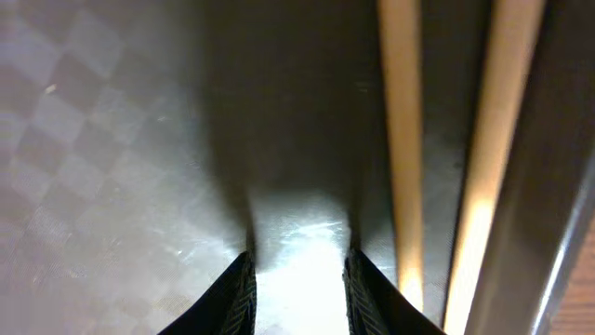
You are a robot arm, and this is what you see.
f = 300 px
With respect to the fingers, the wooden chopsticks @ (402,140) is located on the right.
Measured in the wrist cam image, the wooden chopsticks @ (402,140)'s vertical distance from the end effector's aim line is 4.4 cm up.
